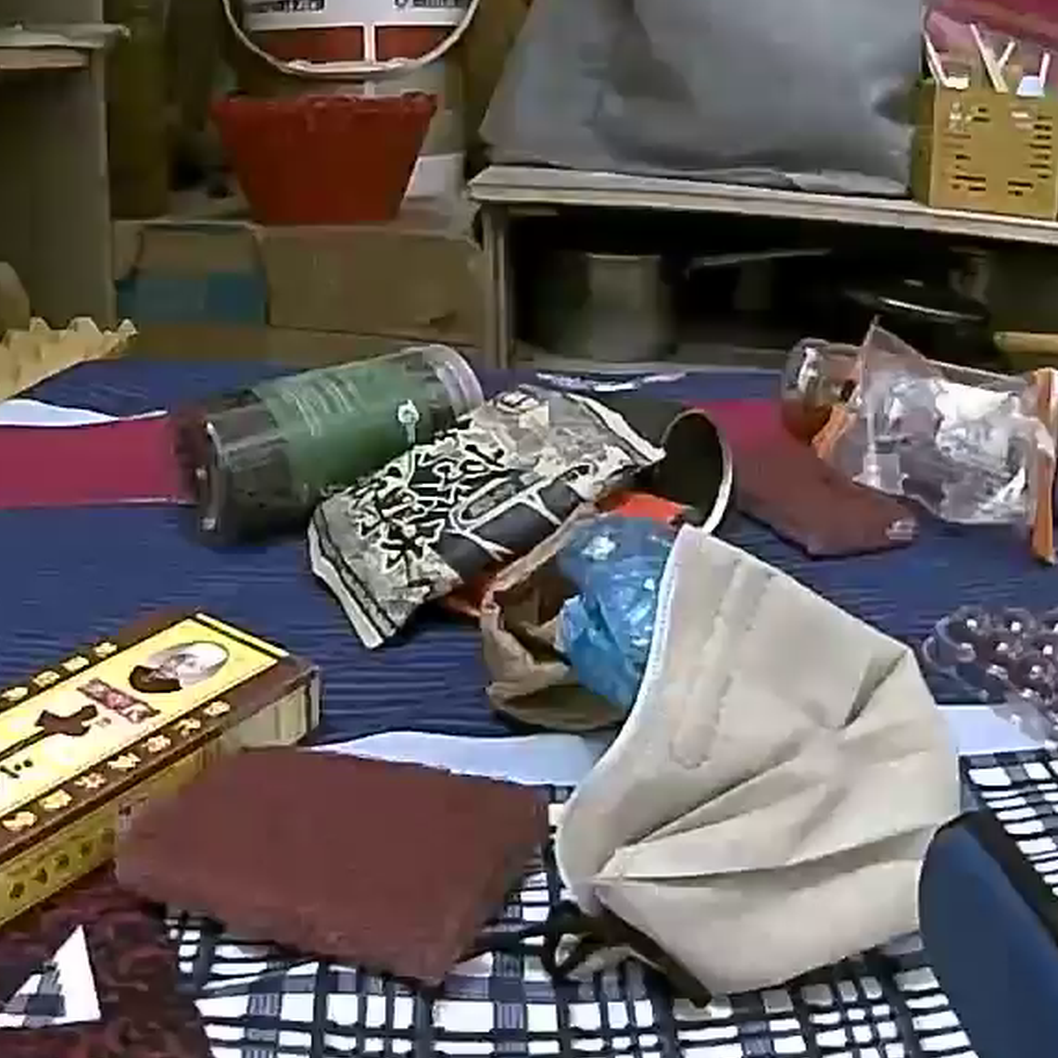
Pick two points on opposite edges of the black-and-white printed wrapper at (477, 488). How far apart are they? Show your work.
True size ≈ 11.7 cm
Edge pixels: (330, 592), (598, 404)
Size in the image = √((598 − 330)² + (592 − 404)²) = 327 px
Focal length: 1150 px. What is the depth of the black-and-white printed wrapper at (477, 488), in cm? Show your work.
Distance from the camera = focal length × true size / size in the image = 1150 × 11.7 / 327 = 41.1 cm
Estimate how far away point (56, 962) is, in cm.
23.0
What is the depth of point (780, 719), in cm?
22.5
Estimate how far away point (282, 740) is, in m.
0.311
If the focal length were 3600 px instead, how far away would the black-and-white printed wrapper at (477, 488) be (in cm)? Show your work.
Distance from the camera = focal length × true size / size in the image = 3600 × 11.7 / 327 = 128.8 cm
